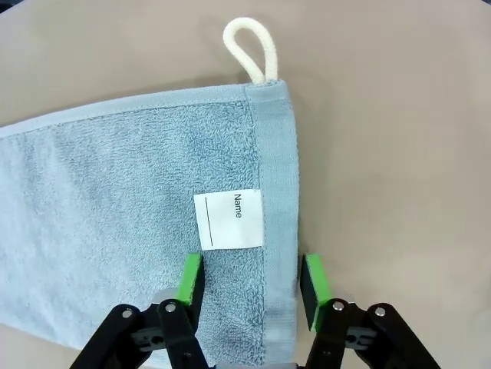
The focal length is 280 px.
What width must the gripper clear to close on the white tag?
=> Roughly 34 mm
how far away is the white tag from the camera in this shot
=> Roughly 140 mm
